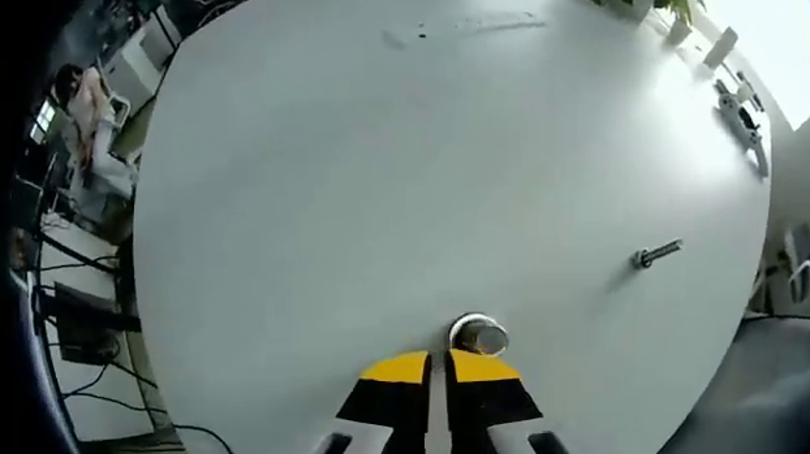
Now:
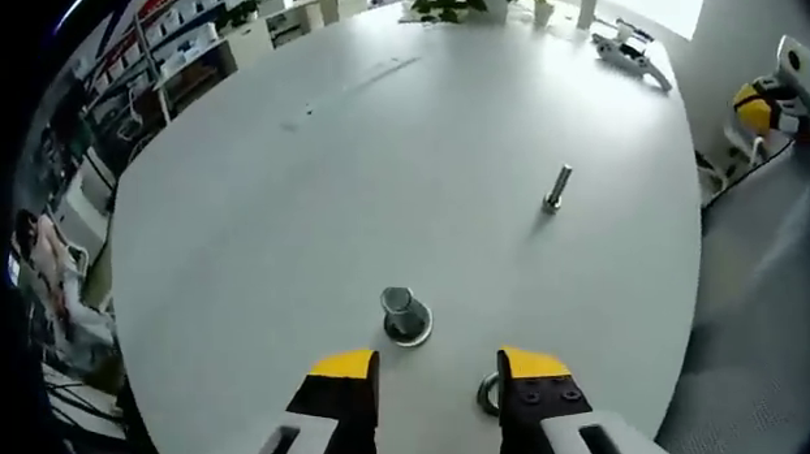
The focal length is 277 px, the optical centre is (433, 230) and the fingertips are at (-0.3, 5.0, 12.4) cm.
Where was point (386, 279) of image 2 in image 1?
[448, 271]
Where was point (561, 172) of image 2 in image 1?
[669, 244]
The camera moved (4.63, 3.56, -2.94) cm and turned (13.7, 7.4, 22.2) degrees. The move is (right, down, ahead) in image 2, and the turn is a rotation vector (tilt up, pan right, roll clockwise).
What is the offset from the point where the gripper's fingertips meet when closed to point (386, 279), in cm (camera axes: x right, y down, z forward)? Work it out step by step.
Match in image 1: (448, 271)
Lens distortion: small
Corrected for the turn = (448, 271) rotated by (-13.7, -7.4, -22.2) degrees = (441, 338)
Parallax in y = 338 - 279 = 59 px
Pixels from centre = 338 - 230 = 108 px
Depth = (focal length * move down - pixels from centre * move ahead) / parallax = (277 * 3.56 - 108 * (-2.94)) / 59 = (986.12 - (-317.52)) / 59 = 1303.64 / 59 = 22.1 cm
Right of the camera = (x - centre x) * depth / focal length = (386 - 433) * 22.1 / 277 = -3.7 cm
Down from the camera = (y - centre y) * depth / focal length = (279 - 230) * 22.1 / 277 = 3.9 cm
From the fingertips = (right, down, depth) - fingertips = (-3.7, 3.9, 22.1) - (-0.3, 5.0, 12.4) = (-3.4, -1.1, 9.7) cm
Would closing now pinch that exact spot? no
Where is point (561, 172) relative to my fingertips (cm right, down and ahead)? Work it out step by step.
Match in image 1: (669, 244)
Lens distortion: too large to triangulate
Depth ~ 22.0 cm
Right of the camera ~ 11.3 cm
Down from the camera ~ -5.1 cm
From the fingertips = (right, down, depth) - fingertips = (11.3, -5.1, 22.0) - (-0.3, 5.0, 12.4) = (11.6, -10.1, 9.6) cm
Would closing now pinch that exact spot? no
